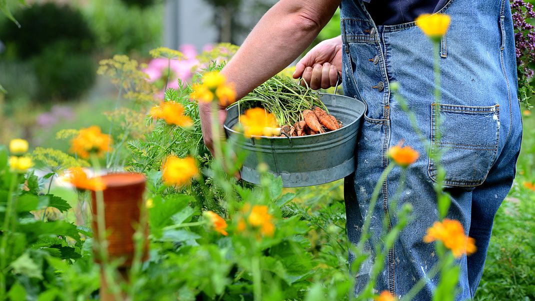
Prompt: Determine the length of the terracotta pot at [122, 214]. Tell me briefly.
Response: around 0.13 meters

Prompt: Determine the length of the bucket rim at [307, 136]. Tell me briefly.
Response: around 0.28 meters

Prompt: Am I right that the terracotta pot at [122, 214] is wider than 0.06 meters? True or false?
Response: True.

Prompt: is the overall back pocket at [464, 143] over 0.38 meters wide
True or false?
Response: False.

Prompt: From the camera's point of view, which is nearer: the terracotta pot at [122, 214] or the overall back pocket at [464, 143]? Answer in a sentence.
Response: The terracotta pot is nearer the lens.

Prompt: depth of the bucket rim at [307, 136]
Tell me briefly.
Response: 1.54 meters, roughly.

